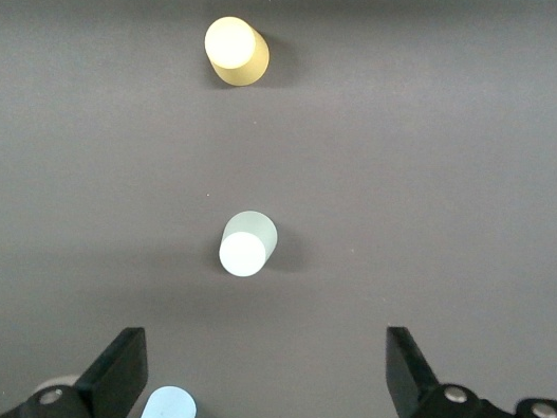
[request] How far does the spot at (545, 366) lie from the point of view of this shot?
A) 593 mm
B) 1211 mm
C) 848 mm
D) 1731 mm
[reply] A
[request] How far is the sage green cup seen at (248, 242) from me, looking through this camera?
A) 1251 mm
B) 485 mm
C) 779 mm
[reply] B
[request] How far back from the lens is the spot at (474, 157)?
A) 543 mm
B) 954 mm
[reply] A
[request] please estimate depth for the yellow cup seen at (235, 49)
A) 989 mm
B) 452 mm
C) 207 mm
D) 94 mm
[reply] B
